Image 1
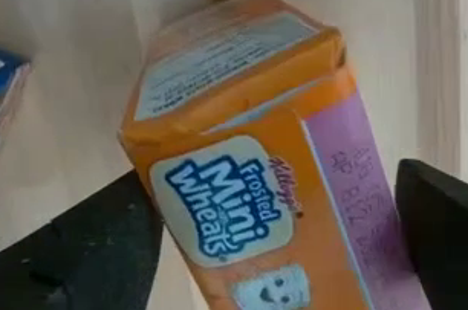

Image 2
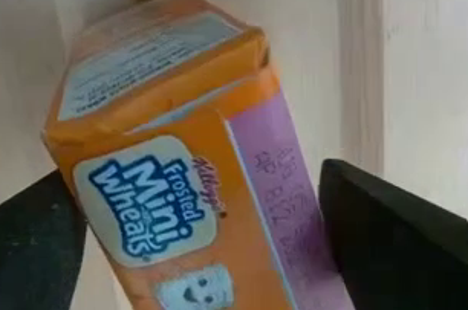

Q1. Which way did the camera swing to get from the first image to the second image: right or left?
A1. Right

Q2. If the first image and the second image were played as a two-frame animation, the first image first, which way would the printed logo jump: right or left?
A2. Left

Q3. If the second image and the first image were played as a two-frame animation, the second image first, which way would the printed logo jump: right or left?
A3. Right

